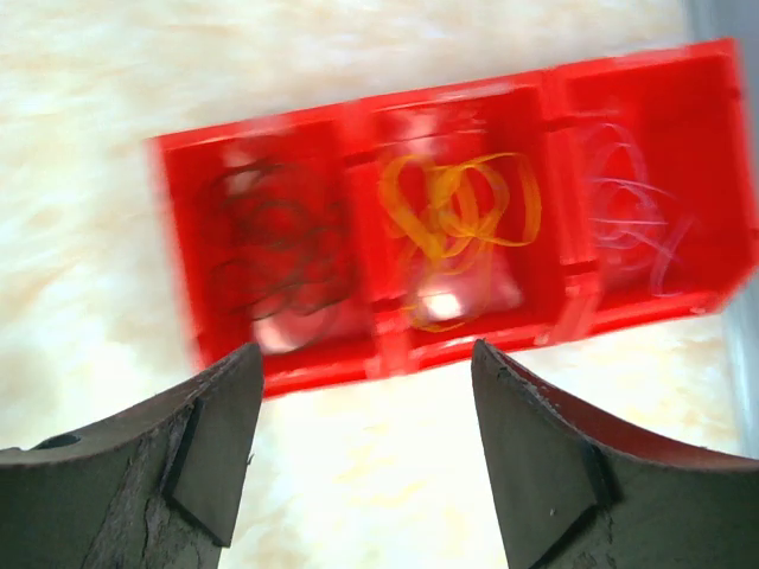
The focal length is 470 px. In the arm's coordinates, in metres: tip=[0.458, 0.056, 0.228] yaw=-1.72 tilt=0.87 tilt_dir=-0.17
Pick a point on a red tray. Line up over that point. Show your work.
Red tray: pixel (633, 142)
Spot straight below the gripper: (363, 315)
Gap right in the picture ≈ 0.206 m
Gap up in the picture ≈ 0.133 m
Picture right, in the arm's axes = (cos(yaw), sin(yaw)) = (cos(-1.72), sin(-1.72)) = (-0.149, -0.989)
Picture up, in the arm's axes = (-sin(yaw), cos(yaw)) = (0.989, -0.149)
Move = gap right × picture right + gap up × picture up = 0.206 × (-0.149, -0.989) + 0.133 × (0.989, -0.149) = (0.101, -0.224) m
Target = tip + move = (0.458, 0.056) + (0.101, -0.224) = (0.559, -0.168) m
Distance to move = √(0.101² + (-0.224)²) = 0.246 m
Lined up before moving (within 0.02 m)? 0.246 ≥ 0.02, so no
